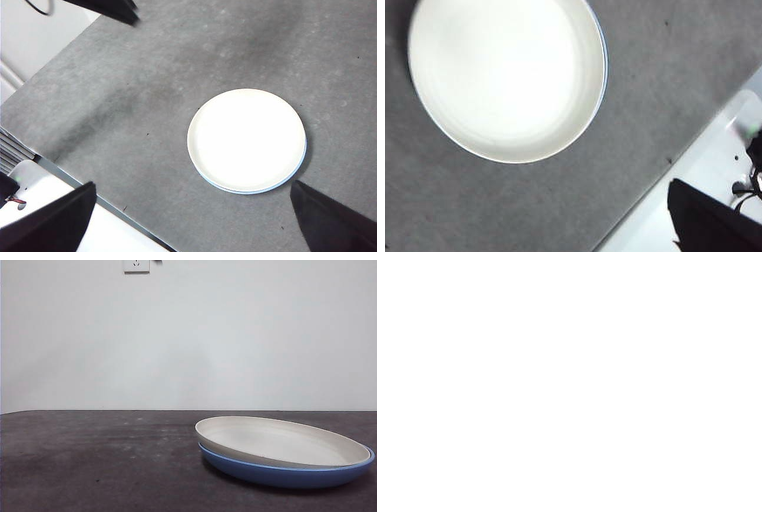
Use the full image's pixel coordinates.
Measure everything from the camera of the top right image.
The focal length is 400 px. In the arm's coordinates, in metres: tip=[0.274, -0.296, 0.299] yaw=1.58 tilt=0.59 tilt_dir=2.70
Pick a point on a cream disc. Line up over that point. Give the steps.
Cream disc: at (507, 55)
Going straight down, the gripper lands at: (446, 173)
Error right in the image ≈ 0.057 m
Error up in the image ≈ 0.118 m
Image right, in the arm's axes = (cos(yaw), sin(yaw)) = (cos(1.58), sin(1.58)) = (-0.009, 1.000)
Image up, in the arm's axes = (-sin(yaw), cos(yaw)) = (-1.000, -0.009)
Move = error right × image right + error up × image up = 0.057 × (-0.009, 1.000) + 0.118 × (-1.000, -0.009) = (-0.119, 0.056) m
Goal = tip + move = (0.274, -0.296) + (-0.119, 0.056) = (0.155, -0.240) m
Distance to move = √((-0.119)² + 0.056²) = 0.132 m
Lined up before the move (within 0.02 m)? 0.132 ≥ 0.02, so no
